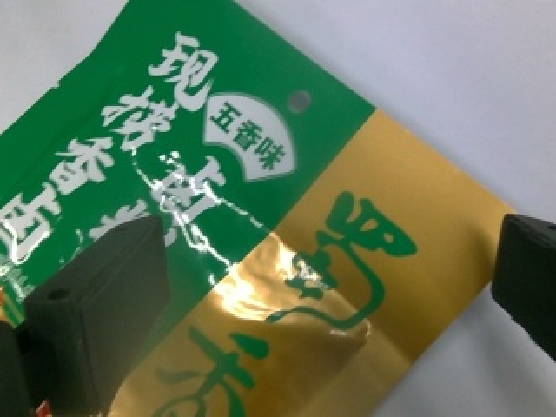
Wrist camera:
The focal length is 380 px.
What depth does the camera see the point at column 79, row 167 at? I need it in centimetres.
13.6 cm

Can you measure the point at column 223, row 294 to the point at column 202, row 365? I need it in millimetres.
22 mm

